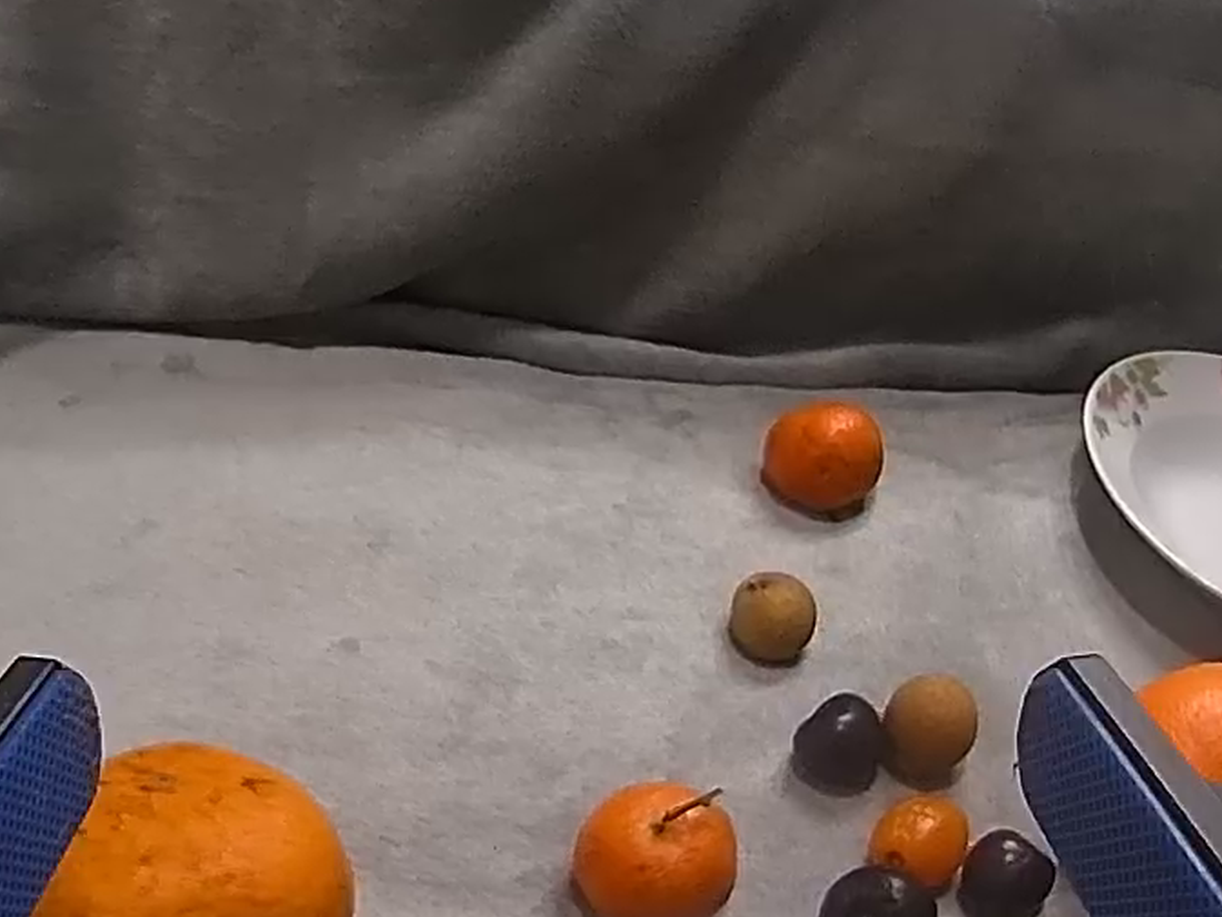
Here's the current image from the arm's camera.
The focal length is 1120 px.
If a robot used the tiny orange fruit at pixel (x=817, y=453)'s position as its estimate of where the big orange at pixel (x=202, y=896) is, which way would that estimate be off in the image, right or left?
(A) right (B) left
A
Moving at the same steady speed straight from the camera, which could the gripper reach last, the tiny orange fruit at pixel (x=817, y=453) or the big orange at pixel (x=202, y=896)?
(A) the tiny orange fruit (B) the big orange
A
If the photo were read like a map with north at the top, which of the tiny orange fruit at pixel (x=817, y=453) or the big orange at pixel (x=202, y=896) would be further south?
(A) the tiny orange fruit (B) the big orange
B
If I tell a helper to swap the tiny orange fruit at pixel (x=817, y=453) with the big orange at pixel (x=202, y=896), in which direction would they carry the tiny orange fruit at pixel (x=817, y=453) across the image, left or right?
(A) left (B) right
A
